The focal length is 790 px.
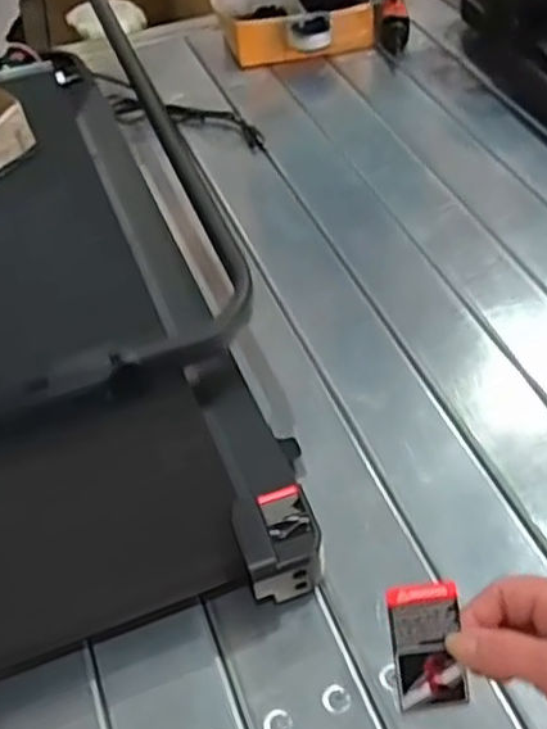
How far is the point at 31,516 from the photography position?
737 millimetres

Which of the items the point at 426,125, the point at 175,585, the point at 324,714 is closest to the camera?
the point at 324,714

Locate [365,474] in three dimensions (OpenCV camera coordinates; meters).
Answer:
(0.092, 0.111, 0.780)

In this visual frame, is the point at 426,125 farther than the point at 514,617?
Yes

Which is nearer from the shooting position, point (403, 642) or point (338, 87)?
point (403, 642)

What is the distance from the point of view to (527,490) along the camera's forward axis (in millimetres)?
755

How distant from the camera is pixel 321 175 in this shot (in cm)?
124.1

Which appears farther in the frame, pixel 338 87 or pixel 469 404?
pixel 338 87

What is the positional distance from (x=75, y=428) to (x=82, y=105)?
0.652 m

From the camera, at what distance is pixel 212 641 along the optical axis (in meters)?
0.660

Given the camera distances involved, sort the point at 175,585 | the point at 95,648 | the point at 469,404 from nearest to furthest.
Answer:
the point at 95,648, the point at 175,585, the point at 469,404

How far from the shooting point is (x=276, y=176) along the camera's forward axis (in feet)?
4.030

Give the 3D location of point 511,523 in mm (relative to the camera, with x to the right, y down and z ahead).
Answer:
(223, 148, 714)

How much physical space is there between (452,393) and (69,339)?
0.407 m

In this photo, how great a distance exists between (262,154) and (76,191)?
0.333 metres

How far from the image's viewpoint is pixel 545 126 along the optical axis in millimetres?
1278

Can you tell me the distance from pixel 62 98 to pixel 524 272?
74.2cm

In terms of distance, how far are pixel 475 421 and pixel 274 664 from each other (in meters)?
0.343

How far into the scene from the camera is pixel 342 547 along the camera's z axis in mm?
725

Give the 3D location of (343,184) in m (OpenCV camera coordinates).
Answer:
(0.107, -0.269, 1.211)

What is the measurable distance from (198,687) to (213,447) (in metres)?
0.219

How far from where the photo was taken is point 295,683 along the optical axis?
626mm

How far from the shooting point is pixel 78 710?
633 mm
